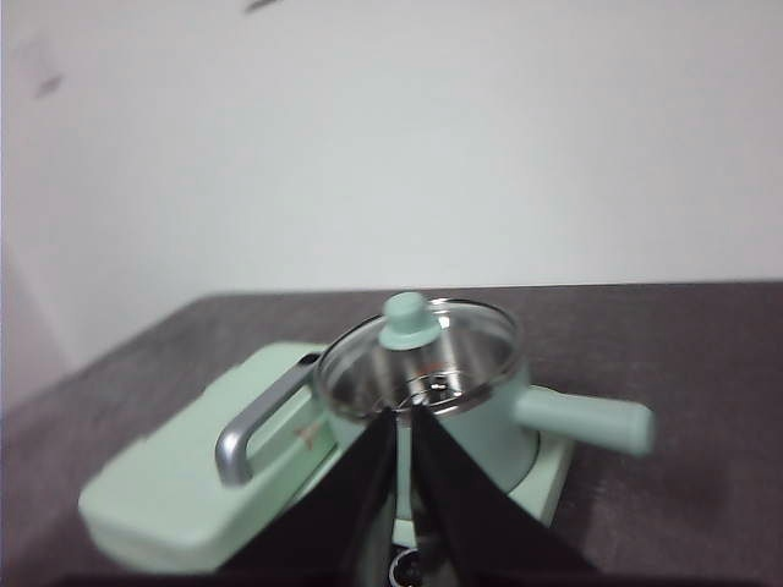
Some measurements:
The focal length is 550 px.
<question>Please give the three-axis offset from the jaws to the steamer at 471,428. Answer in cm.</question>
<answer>4 cm right, 14 cm down and 19 cm forward</answer>
